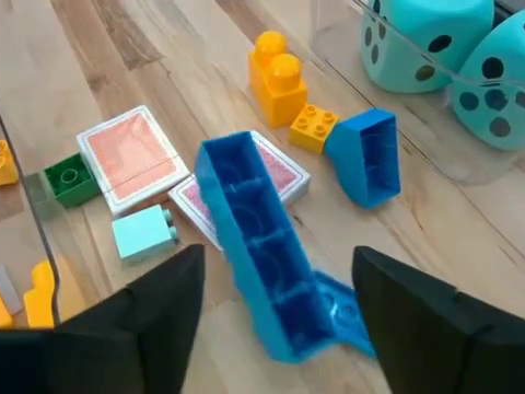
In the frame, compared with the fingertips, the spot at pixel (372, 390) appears lower.
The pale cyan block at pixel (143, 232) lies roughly 17.4 cm from the fingertips.
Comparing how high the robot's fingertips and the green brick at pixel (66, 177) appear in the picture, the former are lower.
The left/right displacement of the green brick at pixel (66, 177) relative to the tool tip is 15.7 cm to the left.
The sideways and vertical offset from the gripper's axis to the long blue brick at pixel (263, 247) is 0.1 cm to the left and 3.9 cm down.
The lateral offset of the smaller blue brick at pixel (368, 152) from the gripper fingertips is 8.2 cm to the right.
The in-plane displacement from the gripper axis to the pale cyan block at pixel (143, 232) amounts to 8.6 cm to the left and 5.9 cm down.
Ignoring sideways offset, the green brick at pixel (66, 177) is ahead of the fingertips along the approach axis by 17.9 cm.
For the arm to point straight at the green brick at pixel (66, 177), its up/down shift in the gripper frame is 2.9 cm down.
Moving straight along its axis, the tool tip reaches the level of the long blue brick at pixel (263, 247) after 8.0 cm.
